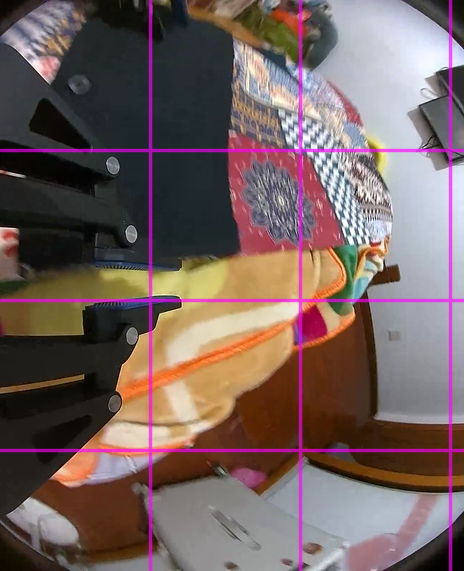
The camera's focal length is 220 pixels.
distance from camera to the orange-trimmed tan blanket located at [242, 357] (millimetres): 219
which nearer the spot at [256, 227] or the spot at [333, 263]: spot at [256, 227]
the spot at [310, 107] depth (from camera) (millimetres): 338
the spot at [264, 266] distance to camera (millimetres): 247
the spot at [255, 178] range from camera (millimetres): 264
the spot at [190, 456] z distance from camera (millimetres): 678
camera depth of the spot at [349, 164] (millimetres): 432
